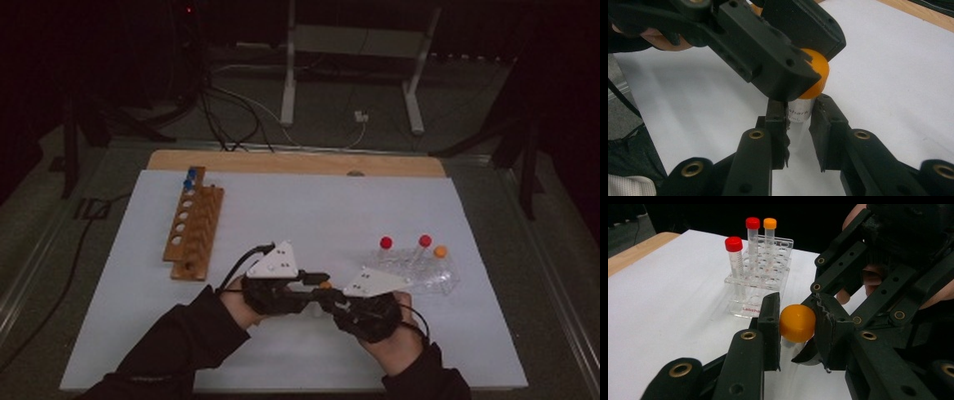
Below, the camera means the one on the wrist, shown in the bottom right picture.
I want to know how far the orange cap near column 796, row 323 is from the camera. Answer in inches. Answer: ~3.5 in
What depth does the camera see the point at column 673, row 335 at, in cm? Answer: ~26.1 cm
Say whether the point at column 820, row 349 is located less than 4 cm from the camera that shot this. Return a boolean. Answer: False
